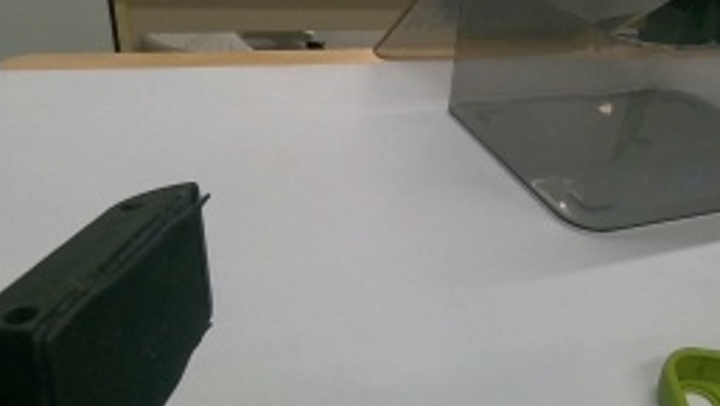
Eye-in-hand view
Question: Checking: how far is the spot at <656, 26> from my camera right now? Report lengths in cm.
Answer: 44.5

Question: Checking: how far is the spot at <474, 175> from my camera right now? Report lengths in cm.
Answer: 34.0

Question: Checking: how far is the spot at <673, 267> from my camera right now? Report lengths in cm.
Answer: 27.5

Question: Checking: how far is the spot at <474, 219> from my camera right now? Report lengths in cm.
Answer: 30.2

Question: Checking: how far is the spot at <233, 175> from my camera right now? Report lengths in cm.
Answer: 32.6

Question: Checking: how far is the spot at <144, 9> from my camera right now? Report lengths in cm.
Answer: 140.8

